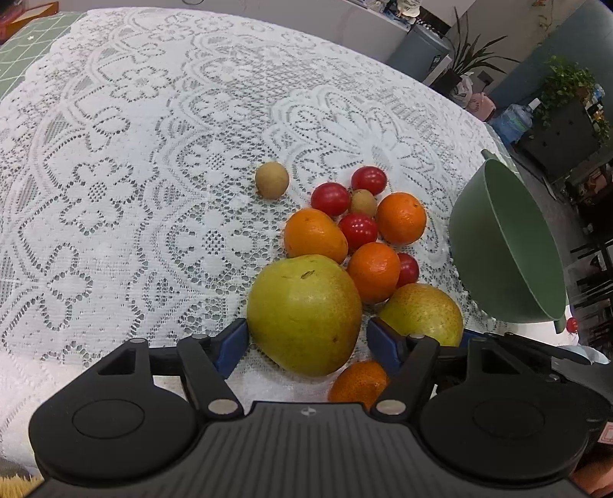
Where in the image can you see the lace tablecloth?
(134, 191)

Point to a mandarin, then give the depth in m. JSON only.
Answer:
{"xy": [358, 381], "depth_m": 0.155}

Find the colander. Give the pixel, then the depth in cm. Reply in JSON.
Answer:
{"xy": [505, 245], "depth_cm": 19.5}

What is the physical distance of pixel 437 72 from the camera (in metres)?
1.492

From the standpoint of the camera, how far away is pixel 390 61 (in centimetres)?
135.8

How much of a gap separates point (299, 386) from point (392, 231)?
143 mm

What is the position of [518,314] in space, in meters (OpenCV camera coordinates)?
(0.200, 0.056, 0.213)

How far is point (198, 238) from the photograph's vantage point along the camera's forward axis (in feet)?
0.595

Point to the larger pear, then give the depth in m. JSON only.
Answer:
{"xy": [304, 312], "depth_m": 0.132}

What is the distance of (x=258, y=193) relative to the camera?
0.216 metres

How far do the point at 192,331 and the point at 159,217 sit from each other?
8.0 cm

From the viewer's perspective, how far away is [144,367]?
0.071m

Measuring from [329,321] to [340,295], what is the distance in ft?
0.046

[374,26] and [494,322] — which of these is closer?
[494,322]

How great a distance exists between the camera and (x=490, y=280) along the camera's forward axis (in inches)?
8.64

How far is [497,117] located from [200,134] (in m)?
2.751

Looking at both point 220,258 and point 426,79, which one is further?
point 426,79

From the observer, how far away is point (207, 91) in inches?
9.42

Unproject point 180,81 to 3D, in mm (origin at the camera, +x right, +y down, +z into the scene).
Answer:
(-131, -179, 232)

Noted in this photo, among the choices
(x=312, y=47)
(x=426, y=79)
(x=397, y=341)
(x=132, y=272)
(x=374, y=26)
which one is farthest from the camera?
(x=426, y=79)

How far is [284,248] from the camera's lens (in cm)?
20.6
